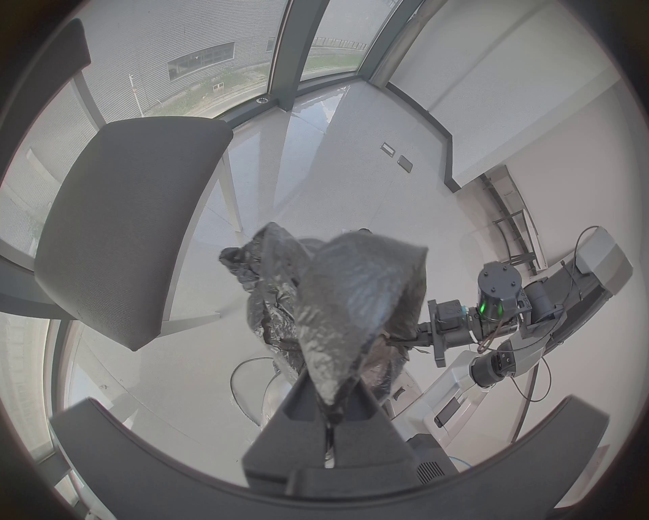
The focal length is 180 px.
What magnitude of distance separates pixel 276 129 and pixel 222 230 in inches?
25.69

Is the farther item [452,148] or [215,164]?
[452,148]

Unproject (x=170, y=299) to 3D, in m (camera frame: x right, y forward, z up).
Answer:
(-0.210, 0.187, -0.052)

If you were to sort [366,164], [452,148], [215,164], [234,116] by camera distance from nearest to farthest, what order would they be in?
[215,164] → [234,116] → [366,164] → [452,148]

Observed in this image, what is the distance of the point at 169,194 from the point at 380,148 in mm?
1292

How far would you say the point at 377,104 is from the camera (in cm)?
132.0

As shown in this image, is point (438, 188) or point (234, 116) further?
point (438, 188)

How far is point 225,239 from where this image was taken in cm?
60.0

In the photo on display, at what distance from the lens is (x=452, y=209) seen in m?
1.216

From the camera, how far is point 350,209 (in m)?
0.827

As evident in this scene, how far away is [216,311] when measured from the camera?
53.1cm

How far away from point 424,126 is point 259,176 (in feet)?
6.948

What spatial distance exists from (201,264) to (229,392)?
46.5 centimetres

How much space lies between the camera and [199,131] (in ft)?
0.690

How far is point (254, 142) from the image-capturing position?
74.3 centimetres

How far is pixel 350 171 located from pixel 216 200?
2.266ft

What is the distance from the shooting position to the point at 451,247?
107.4 centimetres

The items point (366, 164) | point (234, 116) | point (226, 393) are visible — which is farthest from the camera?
point (366, 164)

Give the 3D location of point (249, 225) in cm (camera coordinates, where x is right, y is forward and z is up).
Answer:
(-29.5, 64.3, 13.9)

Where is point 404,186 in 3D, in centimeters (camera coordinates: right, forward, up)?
(52.5, 103.8, 48.9)

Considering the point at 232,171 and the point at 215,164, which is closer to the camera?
the point at 215,164

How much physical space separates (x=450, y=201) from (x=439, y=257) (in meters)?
0.633

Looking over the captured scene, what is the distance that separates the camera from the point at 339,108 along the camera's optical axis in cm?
106.3
